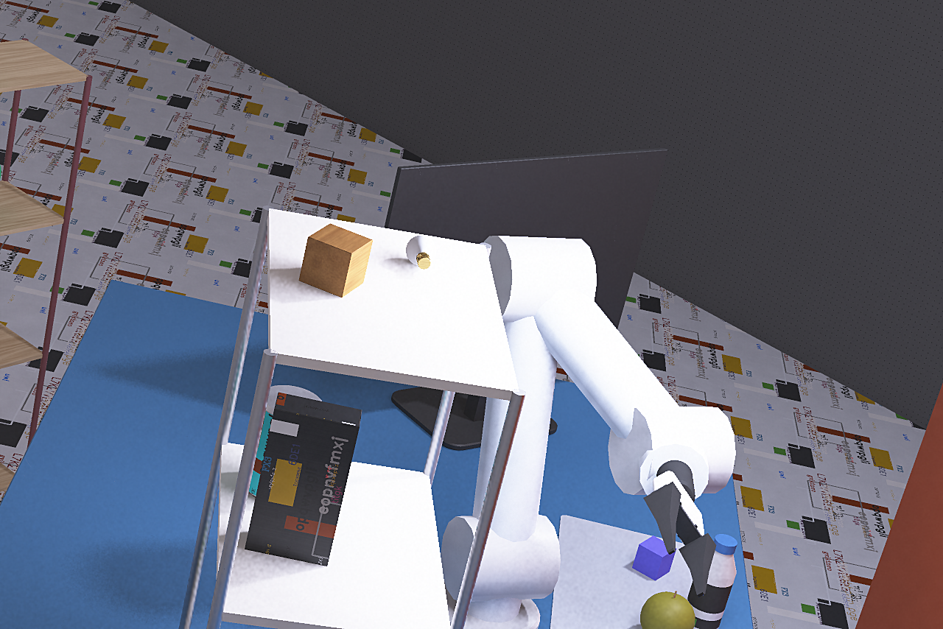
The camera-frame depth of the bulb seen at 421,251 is 2.2 meters.
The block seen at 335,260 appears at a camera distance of 2.1 meters.
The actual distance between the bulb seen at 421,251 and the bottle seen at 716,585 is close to 0.8 meters.
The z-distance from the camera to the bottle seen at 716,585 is 2.8 meters.
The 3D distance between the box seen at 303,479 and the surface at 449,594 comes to 0.6 meters.
